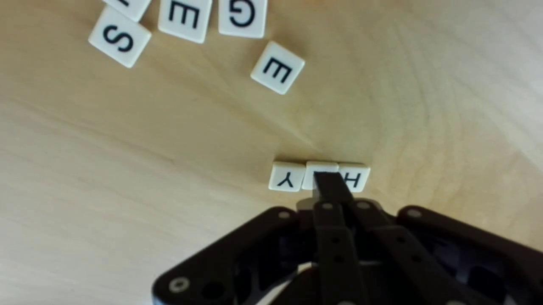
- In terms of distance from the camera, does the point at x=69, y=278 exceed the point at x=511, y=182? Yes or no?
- yes
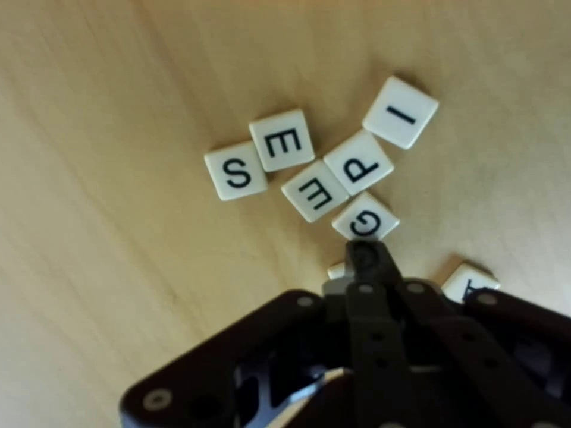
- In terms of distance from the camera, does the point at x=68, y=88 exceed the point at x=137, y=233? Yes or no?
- no
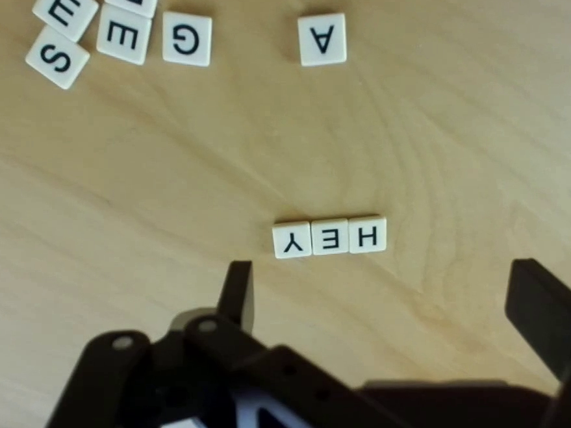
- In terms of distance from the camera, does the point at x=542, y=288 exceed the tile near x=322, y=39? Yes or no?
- no
